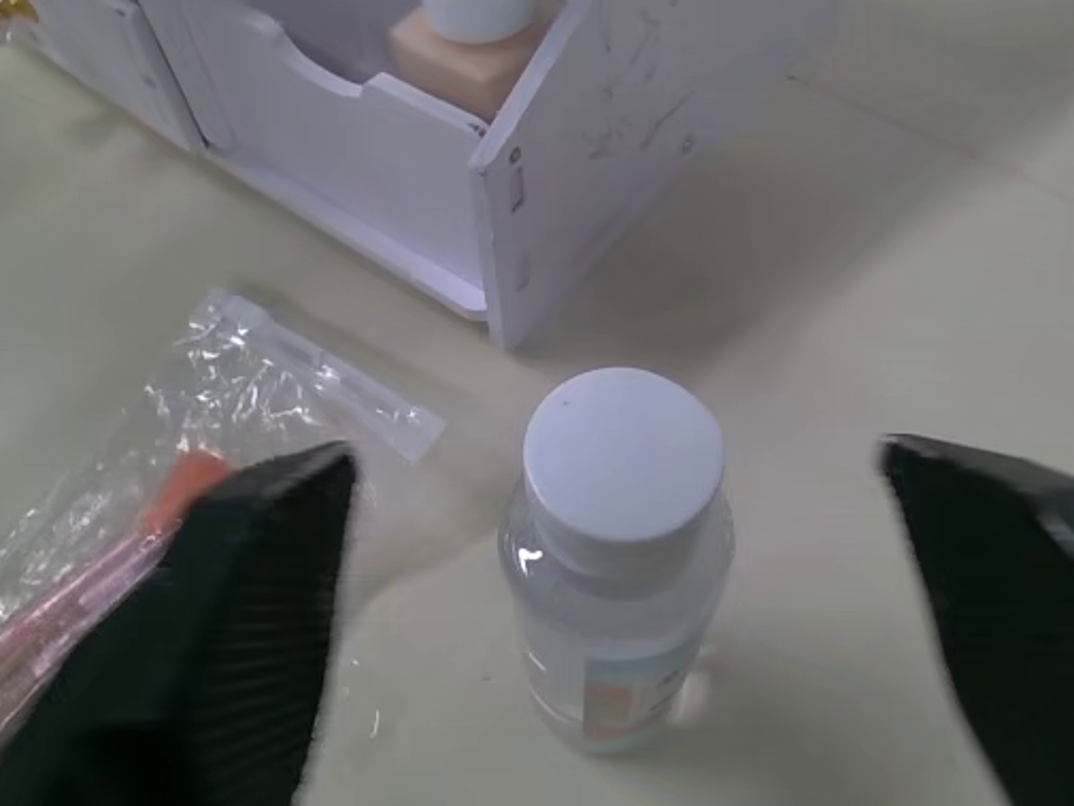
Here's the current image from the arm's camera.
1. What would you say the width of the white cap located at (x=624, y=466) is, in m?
about 0.023 metres
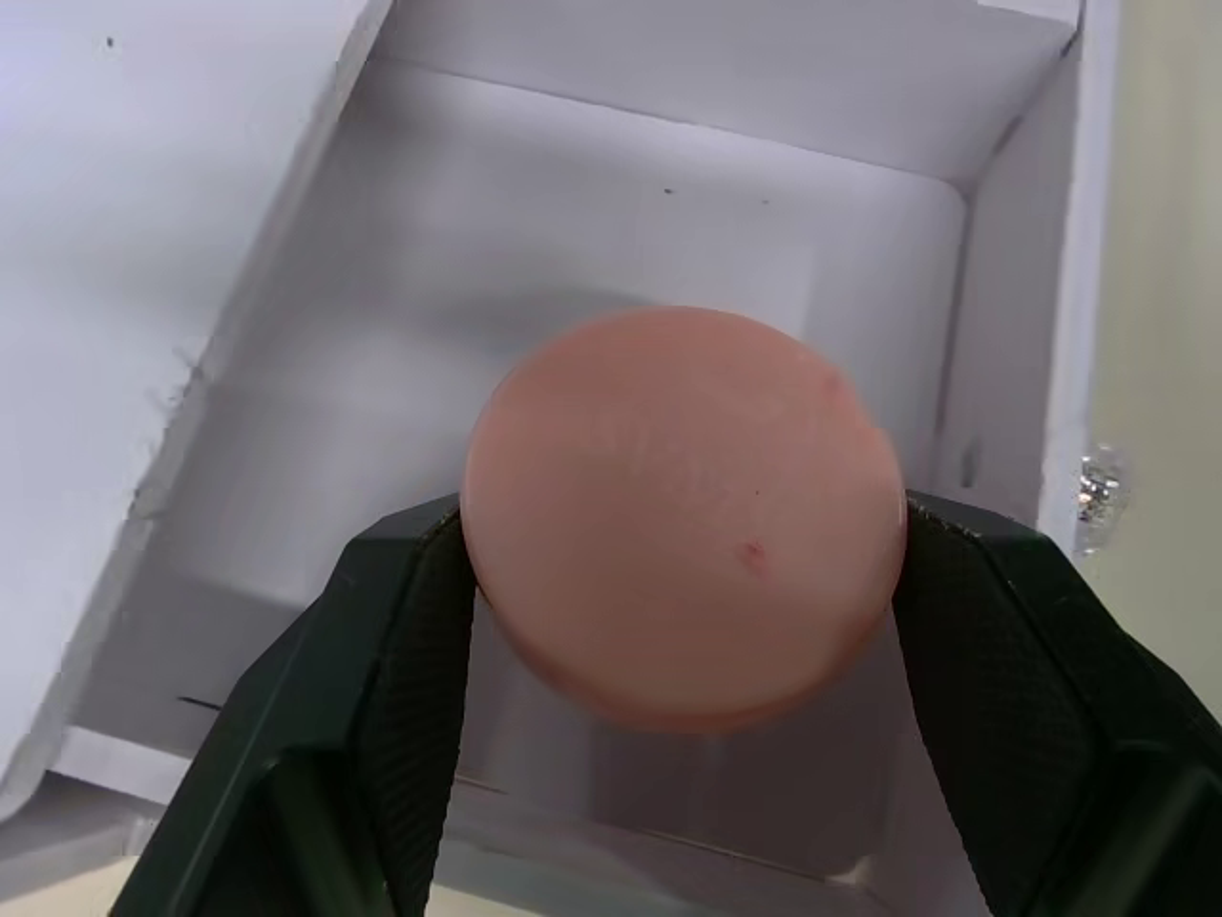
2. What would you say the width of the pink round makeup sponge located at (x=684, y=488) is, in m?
about 0.046 metres
